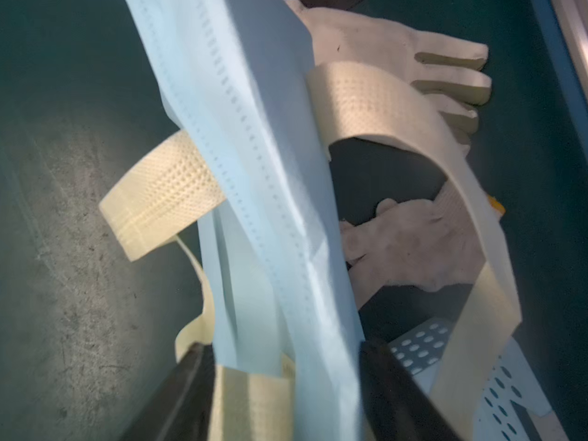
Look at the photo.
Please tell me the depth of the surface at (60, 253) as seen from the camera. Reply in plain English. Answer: About 11.6 inches from the camera.
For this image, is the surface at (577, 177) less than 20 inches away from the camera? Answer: yes
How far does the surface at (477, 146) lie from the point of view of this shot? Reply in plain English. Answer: Close to 13.8 inches.
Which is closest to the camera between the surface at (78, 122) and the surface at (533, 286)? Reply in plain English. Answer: The surface at (78, 122).
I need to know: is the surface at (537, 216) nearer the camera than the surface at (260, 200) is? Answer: no
